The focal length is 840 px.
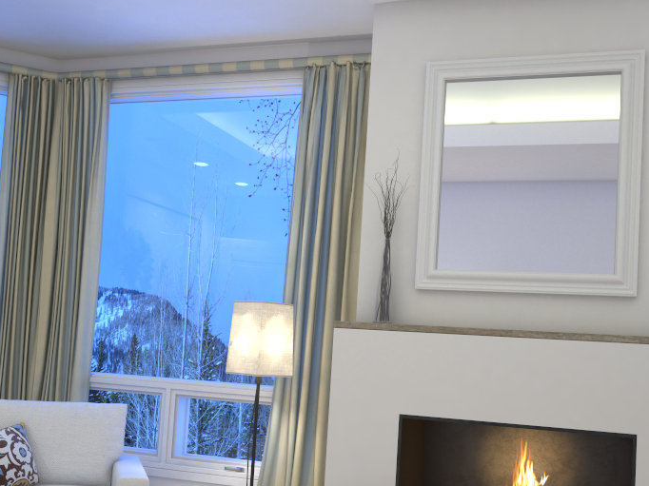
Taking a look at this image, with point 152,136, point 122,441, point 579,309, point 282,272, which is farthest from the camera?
point 152,136

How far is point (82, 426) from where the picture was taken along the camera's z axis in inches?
147

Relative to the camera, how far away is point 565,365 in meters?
3.10

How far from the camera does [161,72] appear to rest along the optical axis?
14.2 ft

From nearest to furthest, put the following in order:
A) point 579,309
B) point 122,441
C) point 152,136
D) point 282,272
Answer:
1. point 579,309
2. point 122,441
3. point 282,272
4. point 152,136

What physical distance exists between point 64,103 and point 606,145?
2.78 m

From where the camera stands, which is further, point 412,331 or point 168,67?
point 168,67

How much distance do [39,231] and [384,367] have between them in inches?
85.6

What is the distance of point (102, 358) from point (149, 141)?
1172 mm

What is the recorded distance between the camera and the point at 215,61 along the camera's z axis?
170 inches

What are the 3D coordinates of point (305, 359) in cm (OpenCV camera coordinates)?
(-8, 54, 383)

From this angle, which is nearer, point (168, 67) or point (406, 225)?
point (406, 225)

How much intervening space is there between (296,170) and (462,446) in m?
1.49

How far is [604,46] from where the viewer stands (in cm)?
332

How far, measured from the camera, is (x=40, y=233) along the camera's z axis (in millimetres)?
4479

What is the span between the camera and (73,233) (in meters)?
4.42

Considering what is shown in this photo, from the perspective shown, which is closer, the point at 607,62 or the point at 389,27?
the point at 607,62

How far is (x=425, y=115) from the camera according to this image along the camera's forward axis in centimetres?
349

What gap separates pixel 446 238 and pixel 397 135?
490mm

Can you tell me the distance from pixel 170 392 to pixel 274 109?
151 cm

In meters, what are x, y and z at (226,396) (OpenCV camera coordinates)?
(-0.48, 0.75, 4.07)

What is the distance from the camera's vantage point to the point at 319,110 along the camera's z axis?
158 inches

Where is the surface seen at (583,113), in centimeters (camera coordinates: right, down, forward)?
(100, -50, 330)
